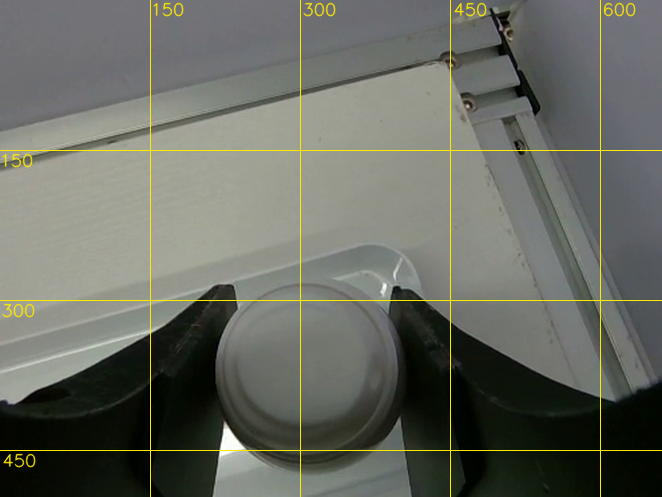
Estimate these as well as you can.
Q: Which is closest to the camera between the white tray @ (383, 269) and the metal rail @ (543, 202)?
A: the white tray
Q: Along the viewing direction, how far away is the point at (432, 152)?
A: 278 mm
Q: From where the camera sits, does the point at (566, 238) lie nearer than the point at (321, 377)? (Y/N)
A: N
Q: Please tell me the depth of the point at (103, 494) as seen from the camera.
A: 61 mm
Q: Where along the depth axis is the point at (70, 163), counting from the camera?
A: 276 mm
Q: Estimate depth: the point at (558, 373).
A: 250 mm
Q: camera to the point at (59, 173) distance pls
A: 275 mm
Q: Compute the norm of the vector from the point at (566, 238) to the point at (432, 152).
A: 87 mm
